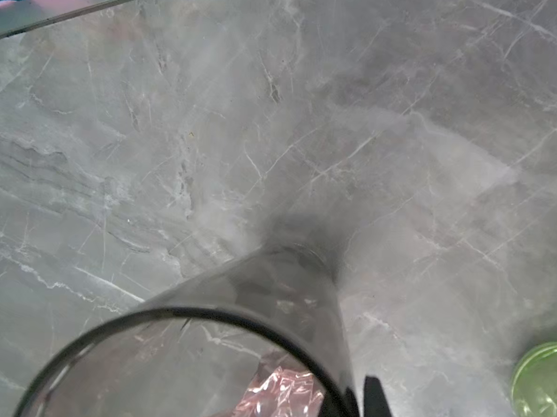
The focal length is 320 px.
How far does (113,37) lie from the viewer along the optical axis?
268mm

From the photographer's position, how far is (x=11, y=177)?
29.8cm

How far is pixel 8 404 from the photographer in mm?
300

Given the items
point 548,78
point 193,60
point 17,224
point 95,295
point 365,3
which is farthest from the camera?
point 17,224

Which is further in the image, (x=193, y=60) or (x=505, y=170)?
(x=193, y=60)

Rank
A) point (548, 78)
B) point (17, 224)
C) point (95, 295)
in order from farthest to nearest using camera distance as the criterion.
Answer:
point (17, 224), point (95, 295), point (548, 78)

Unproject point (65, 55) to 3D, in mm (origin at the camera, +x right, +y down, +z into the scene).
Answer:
(-155, -107, 282)

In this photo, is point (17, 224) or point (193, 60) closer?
point (193, 60)

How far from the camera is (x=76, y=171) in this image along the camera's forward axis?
27.9 centimetres

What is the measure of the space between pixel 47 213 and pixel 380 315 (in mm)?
264

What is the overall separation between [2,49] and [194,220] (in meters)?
0.20

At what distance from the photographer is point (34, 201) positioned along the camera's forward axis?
0.956 feet

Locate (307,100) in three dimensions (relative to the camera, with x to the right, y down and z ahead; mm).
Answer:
(22, -69, 217)

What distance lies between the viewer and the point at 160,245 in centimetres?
25.5

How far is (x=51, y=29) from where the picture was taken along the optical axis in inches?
11.24

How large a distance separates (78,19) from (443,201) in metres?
0.30

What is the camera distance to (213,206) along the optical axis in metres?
0.24

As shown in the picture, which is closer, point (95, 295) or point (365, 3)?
point (365, 3)

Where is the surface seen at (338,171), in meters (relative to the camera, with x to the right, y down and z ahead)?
(0.042, -0.023, 0.210)

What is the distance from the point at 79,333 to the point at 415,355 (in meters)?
0.25

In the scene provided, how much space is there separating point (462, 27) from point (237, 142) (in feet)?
0.54

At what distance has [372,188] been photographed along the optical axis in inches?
7.95

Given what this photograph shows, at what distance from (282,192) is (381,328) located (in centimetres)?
10.9
